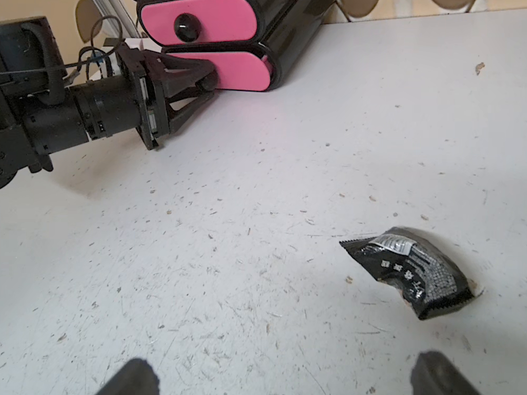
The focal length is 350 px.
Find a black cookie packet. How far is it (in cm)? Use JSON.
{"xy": [404, 261], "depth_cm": 22.3}
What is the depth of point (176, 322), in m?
0.279
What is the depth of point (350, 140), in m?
0.349
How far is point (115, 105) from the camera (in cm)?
37.4
